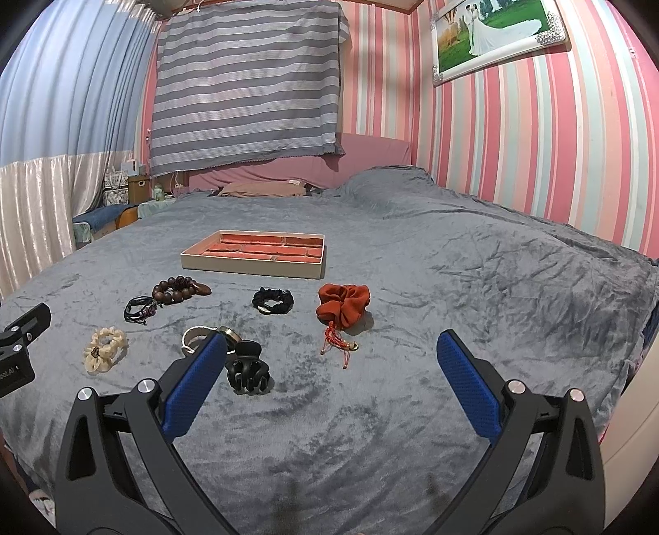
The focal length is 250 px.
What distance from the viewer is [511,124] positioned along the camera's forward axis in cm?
94.8

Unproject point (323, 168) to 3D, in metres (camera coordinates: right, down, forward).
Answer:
(-0.049, -0.791, 2.068)

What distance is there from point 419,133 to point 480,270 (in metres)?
1.97

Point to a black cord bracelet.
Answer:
[140, 310]

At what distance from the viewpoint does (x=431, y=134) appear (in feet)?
5.91

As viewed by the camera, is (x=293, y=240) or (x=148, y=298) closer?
(x=148, y=298)

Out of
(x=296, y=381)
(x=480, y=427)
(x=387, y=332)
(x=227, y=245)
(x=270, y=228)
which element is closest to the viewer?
(x=480, y=427)

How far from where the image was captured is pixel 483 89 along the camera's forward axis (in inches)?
42.52

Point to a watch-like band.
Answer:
(198, 336)

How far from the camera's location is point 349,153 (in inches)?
81.33

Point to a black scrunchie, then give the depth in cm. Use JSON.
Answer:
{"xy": [273, 301], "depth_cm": 43.2}

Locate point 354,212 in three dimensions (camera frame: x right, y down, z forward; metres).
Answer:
(0.130, -0.256, 1.302)

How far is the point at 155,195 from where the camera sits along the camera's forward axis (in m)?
1.97

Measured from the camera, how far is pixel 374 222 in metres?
1.04

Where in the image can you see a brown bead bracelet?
(177, 289)

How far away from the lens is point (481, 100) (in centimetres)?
112.7

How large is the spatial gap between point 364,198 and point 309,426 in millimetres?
1364

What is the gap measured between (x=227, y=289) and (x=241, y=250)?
0.23 m

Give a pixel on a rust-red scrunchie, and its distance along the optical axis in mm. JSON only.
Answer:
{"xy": [344, 305], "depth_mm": 359}

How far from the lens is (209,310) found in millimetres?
376

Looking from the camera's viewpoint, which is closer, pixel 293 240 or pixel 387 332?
pixel 387 332

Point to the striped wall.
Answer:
[556, 144]

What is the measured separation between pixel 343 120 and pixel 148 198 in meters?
2.02
